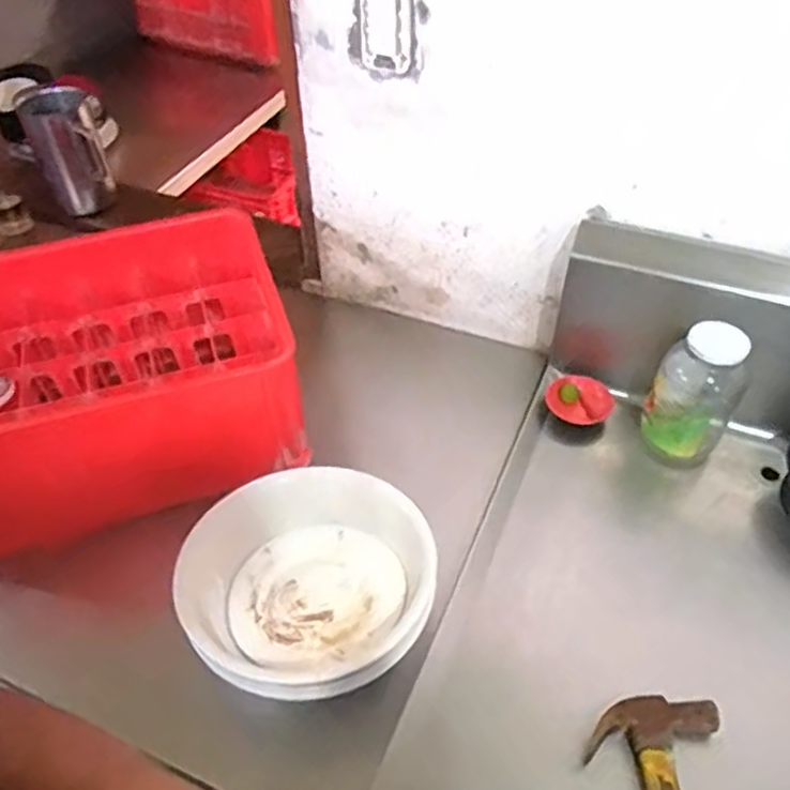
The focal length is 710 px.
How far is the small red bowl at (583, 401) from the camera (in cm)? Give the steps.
Opposite edges: (544, 400), (614, 400)
Real span ≈ 9.4 cm
Span in the image = 614 − 544 = 70 px
Depth = focal length × real span ÷ span in the image = 710 × 9.4 ÷ 70 = 95.3 cm
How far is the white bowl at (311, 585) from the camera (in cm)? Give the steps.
Opposite edges: (170, 584), (437, 584)
Real span ≈ 28.5 cm
Span in the image = 437 − 170 = 267 px
Depth = focal length × real span ÷ span in the image = 710 × 28.5 ÷ 267 = 75.8 cm
